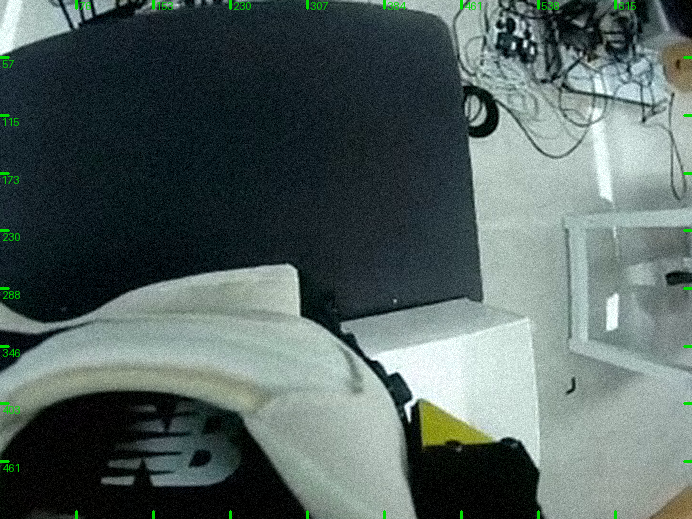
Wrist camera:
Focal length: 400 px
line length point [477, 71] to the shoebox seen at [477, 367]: 129cm.
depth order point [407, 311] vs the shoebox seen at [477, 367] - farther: Point [407, 311].
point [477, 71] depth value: 130cm.
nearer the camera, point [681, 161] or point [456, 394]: Point [456, 394].
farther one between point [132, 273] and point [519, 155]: Point [519, 155].
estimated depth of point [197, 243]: 42cm.
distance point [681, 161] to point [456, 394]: 224cm.
